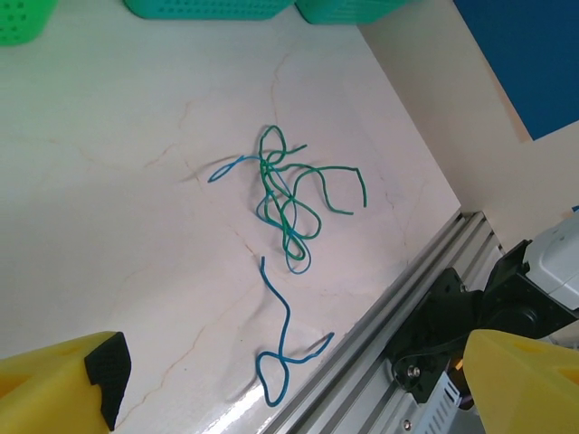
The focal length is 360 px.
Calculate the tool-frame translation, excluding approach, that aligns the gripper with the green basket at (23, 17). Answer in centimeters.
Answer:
Shift 17.1 cm left and 8.9 cm up.
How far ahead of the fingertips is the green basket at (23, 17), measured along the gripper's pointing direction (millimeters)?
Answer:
Still 184 mm.
